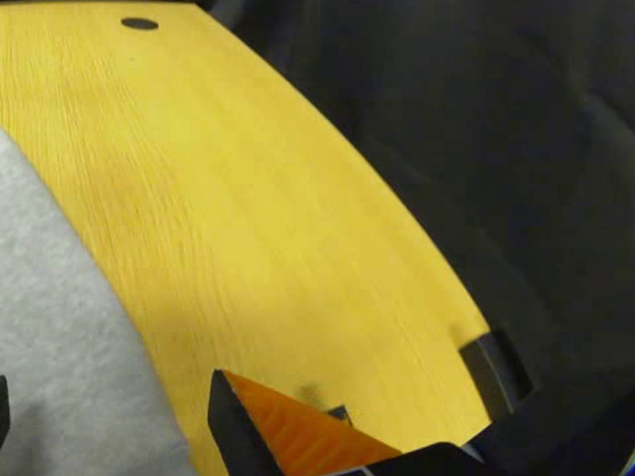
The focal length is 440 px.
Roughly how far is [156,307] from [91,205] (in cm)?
9.3

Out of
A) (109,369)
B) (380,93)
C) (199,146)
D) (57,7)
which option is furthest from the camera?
(380,93)

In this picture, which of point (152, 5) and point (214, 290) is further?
point (152, 5)

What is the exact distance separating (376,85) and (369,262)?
0.56m

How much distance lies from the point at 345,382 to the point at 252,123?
27.9 cm

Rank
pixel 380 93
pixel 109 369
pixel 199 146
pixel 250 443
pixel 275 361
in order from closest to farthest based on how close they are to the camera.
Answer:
pixel 250 443, pixel 109 369, pixel 275 361, pixel 199 146, pixel 380 93

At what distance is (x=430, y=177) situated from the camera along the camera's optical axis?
0.78 metres

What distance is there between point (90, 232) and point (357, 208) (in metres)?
0.22

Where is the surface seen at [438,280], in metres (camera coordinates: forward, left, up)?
(0.344, -0.104, -0.040)

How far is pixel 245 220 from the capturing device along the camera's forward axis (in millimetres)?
297

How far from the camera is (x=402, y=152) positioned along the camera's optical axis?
0.80 metres

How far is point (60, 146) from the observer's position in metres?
0.27

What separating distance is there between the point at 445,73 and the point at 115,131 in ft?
1.94

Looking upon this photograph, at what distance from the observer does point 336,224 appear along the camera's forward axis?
0.34 m

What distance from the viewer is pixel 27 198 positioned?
0.675 feet

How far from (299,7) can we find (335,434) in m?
0.86

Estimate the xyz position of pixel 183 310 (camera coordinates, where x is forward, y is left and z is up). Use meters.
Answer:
(0.226, 0.073, -0.046)

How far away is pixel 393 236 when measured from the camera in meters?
0.36

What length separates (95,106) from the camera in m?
0.32

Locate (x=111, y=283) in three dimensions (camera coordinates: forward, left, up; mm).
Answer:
(215, 112, -31)

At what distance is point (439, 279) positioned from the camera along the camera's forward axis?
34.6 centimetres

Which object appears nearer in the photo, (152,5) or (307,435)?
(307,435)
